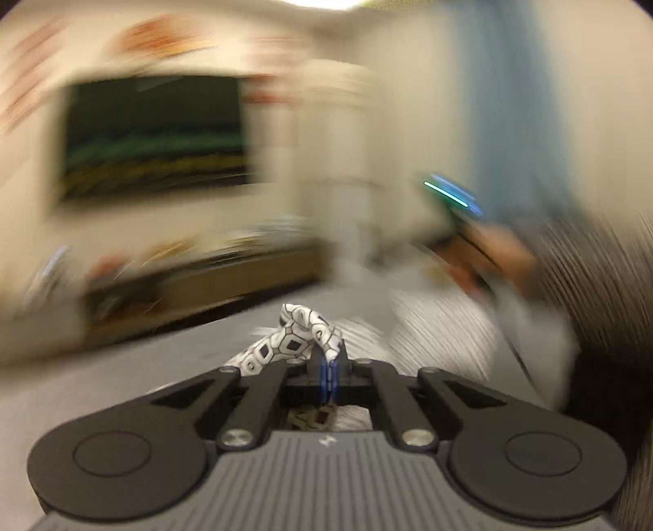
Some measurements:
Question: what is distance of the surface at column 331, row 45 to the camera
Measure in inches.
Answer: That's 84.2 inches.

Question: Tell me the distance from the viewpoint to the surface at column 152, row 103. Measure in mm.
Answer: I'd estimate 1304 millimeters.

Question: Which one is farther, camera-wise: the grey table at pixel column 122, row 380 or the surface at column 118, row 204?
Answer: The surface at column 118, row 204 is the farther one.

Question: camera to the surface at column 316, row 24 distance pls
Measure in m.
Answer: 1.983 meters or so.

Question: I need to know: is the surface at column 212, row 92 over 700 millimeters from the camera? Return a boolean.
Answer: true

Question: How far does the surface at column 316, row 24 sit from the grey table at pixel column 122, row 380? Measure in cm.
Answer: About 288.3 centimeters, straight-line.

